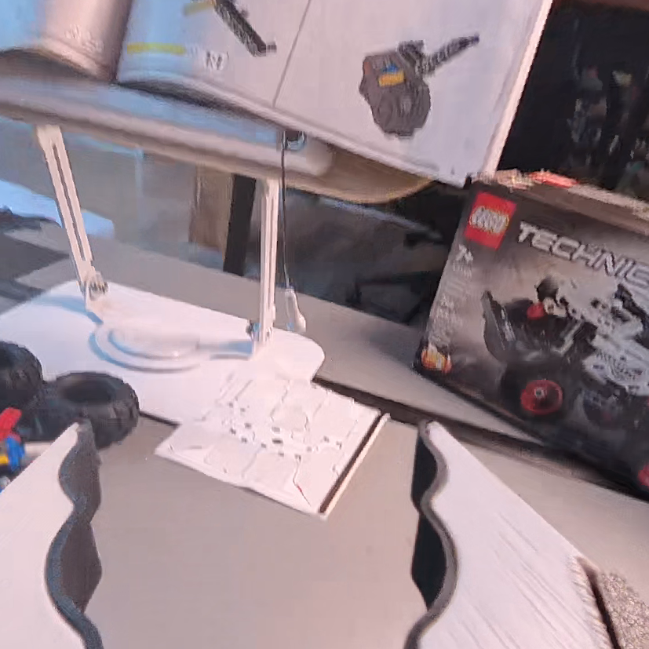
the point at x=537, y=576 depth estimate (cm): 8.8
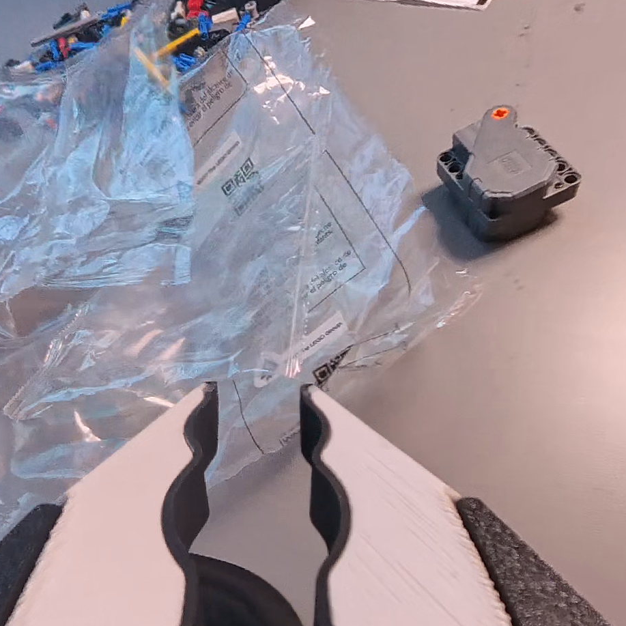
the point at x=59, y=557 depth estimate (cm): 7.3
